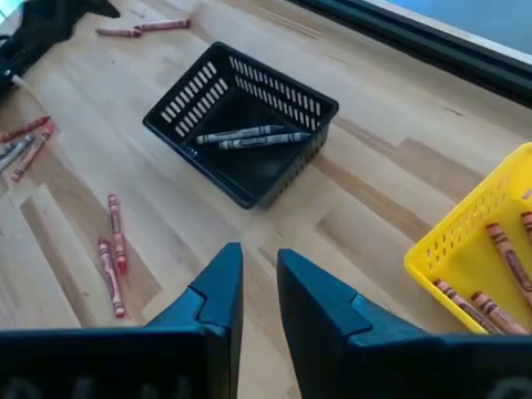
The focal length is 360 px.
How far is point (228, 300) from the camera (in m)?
0.071
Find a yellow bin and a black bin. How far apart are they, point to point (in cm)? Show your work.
Yellow bin: pixel (509, 261), depth ≈ 24.1 cm
Black bin: pixel (244, 122), depth ≈ 37.2 cm
Gap in the image plane ≈ 21.3 cm
Depth gap = 37.2 - 24.1 = 13.1 cm
Straight-line distance = √(gap in the image plane² + depth gap²) = √(21.3² + 13.1²) = 25.0 cm
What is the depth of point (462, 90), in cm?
30.6
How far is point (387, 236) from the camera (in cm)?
28.4
